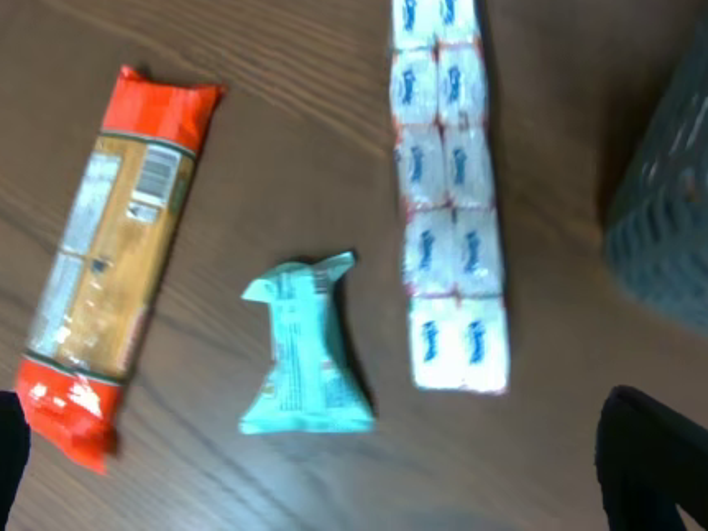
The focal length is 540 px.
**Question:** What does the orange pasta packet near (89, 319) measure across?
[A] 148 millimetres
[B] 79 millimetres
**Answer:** B

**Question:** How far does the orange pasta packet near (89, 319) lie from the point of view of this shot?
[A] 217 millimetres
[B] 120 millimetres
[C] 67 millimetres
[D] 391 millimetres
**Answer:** D

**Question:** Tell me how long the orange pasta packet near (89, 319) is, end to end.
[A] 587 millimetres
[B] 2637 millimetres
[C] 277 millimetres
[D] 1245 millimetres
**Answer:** C

